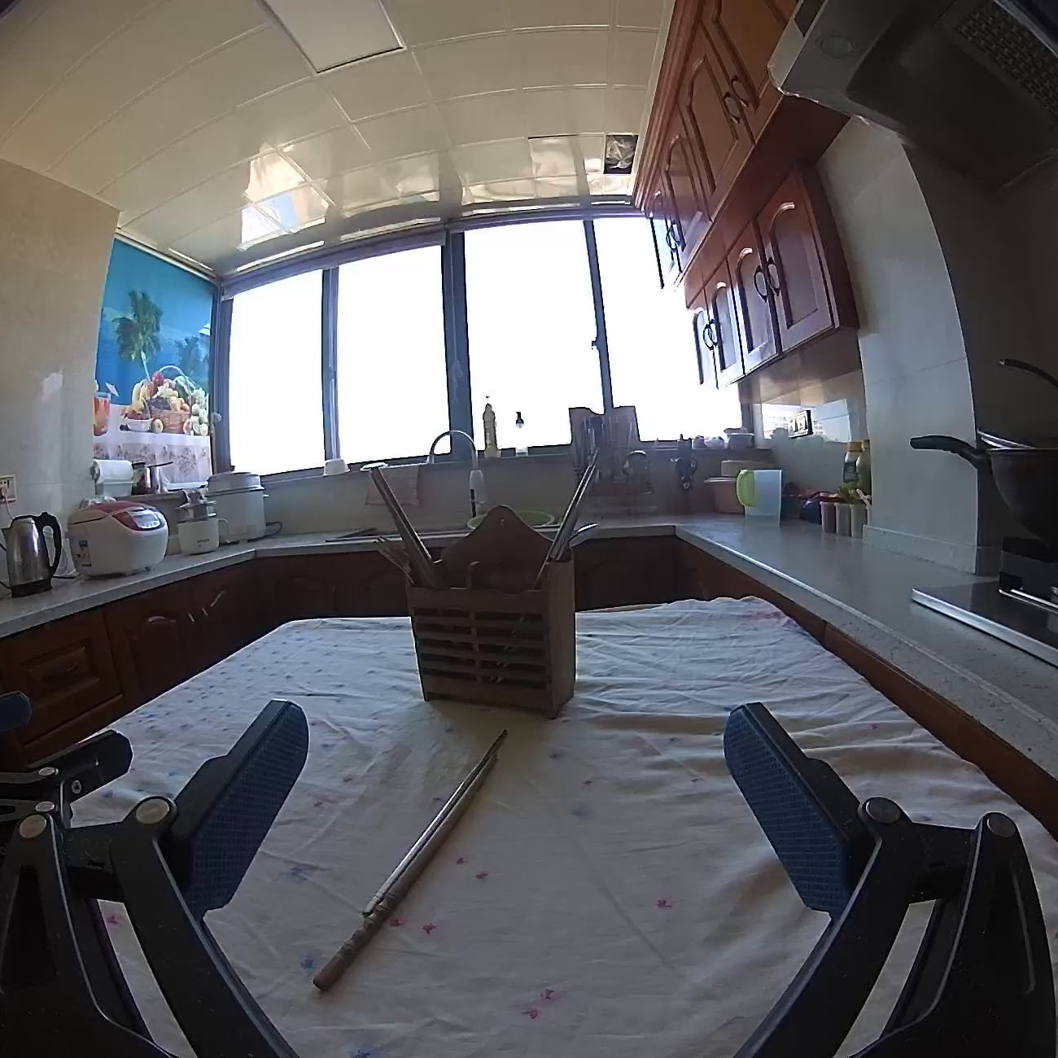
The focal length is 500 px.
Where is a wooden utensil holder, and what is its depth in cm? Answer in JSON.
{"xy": [495, 648], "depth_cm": 44.4}
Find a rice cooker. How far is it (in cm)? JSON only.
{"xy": [115, 538], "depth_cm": 107.5}
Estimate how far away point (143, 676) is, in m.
1.038
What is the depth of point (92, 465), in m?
1.336
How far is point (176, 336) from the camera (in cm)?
188.0
